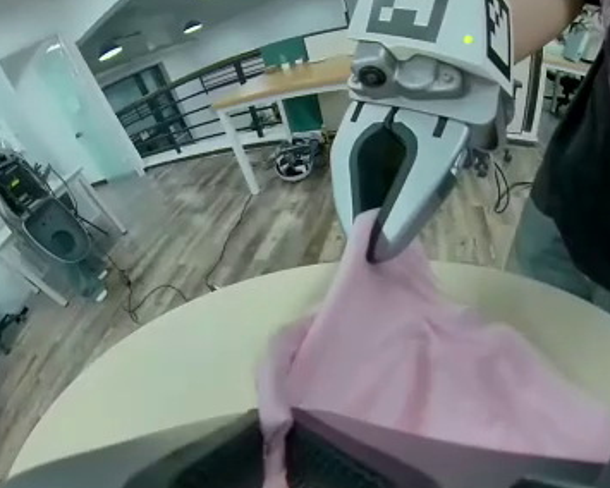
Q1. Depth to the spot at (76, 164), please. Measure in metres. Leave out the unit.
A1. 3.19

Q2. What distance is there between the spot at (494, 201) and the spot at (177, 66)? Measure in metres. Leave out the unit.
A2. 5.03

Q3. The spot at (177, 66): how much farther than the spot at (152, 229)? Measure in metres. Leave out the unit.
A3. 1.81

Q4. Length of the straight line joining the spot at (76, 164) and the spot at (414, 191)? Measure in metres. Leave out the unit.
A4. 4.93

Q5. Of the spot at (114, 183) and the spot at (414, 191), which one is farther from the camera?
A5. spot at (114, 183)

